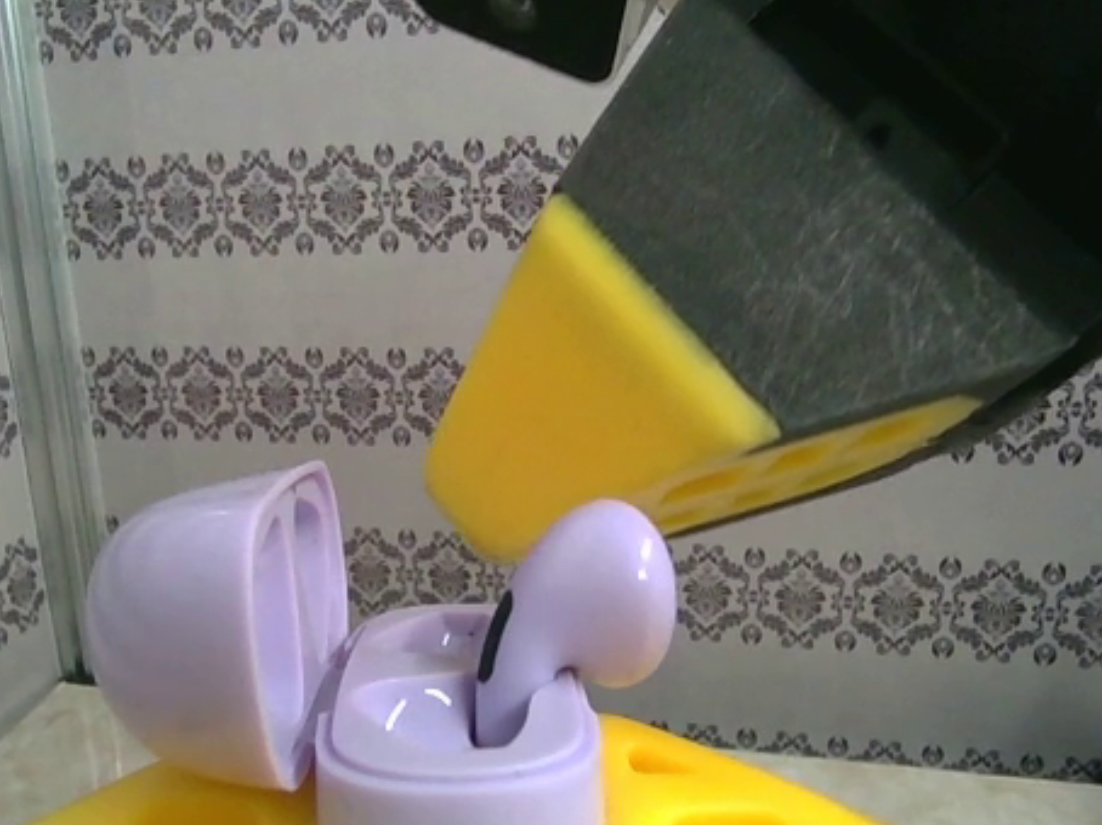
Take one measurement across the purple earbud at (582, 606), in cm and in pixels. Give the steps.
Real span ≈ 1.7 cm
Edge pixels: (480, 655), (671, 565)
Apparent span = √((671 − 480)² + (655 − 565)²) = 211 px
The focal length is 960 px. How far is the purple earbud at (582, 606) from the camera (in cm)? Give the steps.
Distance = focal length × real span ÷ apparent span = 960 × 1.7 ÷ 211 = 7.7 cm
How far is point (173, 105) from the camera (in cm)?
63.8
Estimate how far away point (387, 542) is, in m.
0.687
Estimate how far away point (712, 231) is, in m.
0.102
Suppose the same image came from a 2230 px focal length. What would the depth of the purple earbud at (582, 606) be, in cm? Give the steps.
Distance = focal length × real span ÷ apparent span = 2230 × 1.7 ÷ 211 = 18.0 cm
